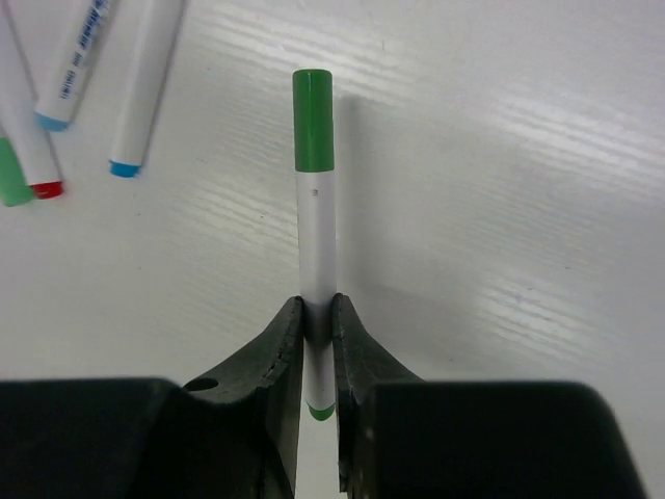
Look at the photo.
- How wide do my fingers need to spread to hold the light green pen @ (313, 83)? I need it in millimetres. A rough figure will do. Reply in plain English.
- Somewhere near 11 millimeters.
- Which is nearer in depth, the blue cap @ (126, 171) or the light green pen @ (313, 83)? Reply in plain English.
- Going with the light green pen.
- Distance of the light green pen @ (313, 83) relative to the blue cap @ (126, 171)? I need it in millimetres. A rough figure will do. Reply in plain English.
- Roughly 102 millimeters in a straight line.
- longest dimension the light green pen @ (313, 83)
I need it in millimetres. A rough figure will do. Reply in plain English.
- Estimated 120 millimeters.
